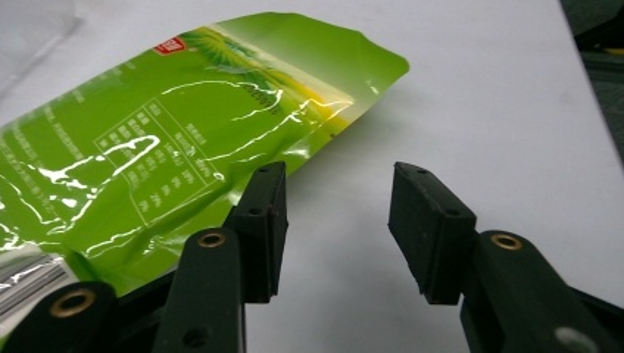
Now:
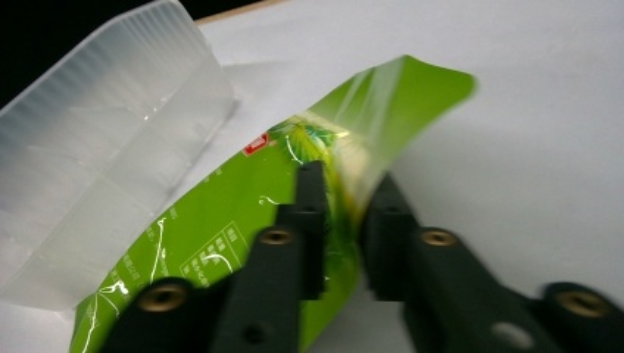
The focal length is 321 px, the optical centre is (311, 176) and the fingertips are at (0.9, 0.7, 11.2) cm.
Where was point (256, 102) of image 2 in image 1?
[104, 22]
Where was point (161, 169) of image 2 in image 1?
out of view
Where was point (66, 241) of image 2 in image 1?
out of view
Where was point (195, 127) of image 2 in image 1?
[26, 37]
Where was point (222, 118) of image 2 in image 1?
[60, 34]
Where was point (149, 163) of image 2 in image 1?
out of view
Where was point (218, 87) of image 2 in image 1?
[57, 3]
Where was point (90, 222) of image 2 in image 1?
out of view
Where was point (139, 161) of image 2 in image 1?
out of view
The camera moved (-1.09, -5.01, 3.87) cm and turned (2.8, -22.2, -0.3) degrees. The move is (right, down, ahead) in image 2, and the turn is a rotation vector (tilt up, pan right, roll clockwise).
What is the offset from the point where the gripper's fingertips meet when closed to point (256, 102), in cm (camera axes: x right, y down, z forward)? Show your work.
Match in image 1: (104, 22)
Lens distortion: small
Corrected for the turn = (104, 22) rotated by (-2.8, 22.2, 0.3) degrees = (254, 61)
Parallax in y = 61 − 102 = -41 px
Pixels from centre = 61 − 176 = -115 px
Depth = (focal length × move down − pixels from centre × move ahead) / parallax = (321 × (-5.01) − (-115) × 3.87) / (-41) = (-1608.21 − (-445.05)) / (-41) = -1163.16 / (-41) = 28.4 cm
Right of the camera = (x − centre x) × depth / focal length = (256 − 311) × 28.4 / 321 = -4.9 cm
Down from the camera = (y − centre y) × depth / focal length = (102 − 176) × 28.4 / 321 = -6.5 cm
Offset = (right, down, depth) − fingertips = (-4.9, -6.5, 28.4) − (0.9, 0.7, 11.2) = (-5.8, -7.2, 17.2) cm
Would the fingertips close on that exact spot? no
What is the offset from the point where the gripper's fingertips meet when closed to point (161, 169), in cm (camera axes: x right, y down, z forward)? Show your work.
Match in image 1: out of view, so can't triangulate
Estimated depth ≈ 23.5 cm
Right of the camera = (x − centre x) × depth / focal length = (161 − 311) × 23.5 / 321 = -11.0 cm
Down from the camera = (y − centre y) × depth / focal length = (169 − 176) × 23.5 / 321 = -0.5 cm
Offset = (right, down, depth) − fingertips = (-11.0, -0.5, 23.5) − (0.9, 0.7, 11.2) = (-11.9, -1.2, 12.3) cm
Would the fingertips close on that exact spot? no
